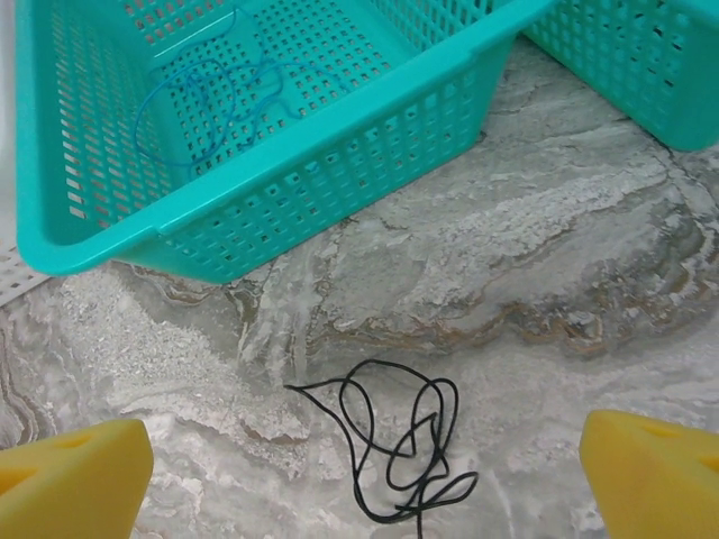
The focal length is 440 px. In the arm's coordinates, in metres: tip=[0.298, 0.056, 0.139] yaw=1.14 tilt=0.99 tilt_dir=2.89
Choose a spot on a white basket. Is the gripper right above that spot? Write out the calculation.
White basket: pixel (18, 277)
Where the gripper would land: (440, 480)
Error right in the picture ~ -0.267 m
Error up in the picture ~ 0.131 m
Picture right, in the arm's axes = (cos(yaw), sin(yaw)) = (cos(1.14), sin(1.14)) = (0.418, 0.909)
Picture up, in the arm's axes = (-sin(yaw), cos(yaw)) = (-0.909, 0.418)
Move = error right * picture right + error up * picture up = -0.267 * (0.418, 0.909) + 0.131 * (-0.909, 0.418) = (-0.231, -0.188) m
New position = tip + move = (0.298, 0.056) + (-0.231, -0.188) = (0.067, -0.132) m
Length of the move = sqrt((-0.231)**2 + (-0.188)**2) = 0.298 m
Lined up (within 0.02 m)? 0.298 >= 0.02, so no
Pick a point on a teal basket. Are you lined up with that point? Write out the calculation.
Teal basket: pixel (385, 83)
Where the gripper would land: (440, 480)
Error right in the picture ~ 0.007 m (measured parallel to the ground, though from here the point appears left of the landing spot)
Error up in the picture ~ 0.131 m
Picture right, in the arm's axes = (cos(yaw), sin(yaw)) = (cos(1.14), sin(1.14)) = (0.418, 0.909)
Picture up, in the arm's axes = (-sin(yaw), cos(yaw)) = (-0.909, 0.418)
Move = error right * picture right + error up * picture up = 0.007 * (0.418, 0.909) + 0.131 * (-0.909, 0.418) = (-0.116, 0.061) m
New position = tip + move = (0.298, 0.056) + (-0.116, 0.061) = (0.182, 0.117) m
Length of the move = sqrt((-0.116)**2 + 0.061**2) = 0.131 m
Lined up (within 0.02 m)? 0.131 >= 0.02, so no
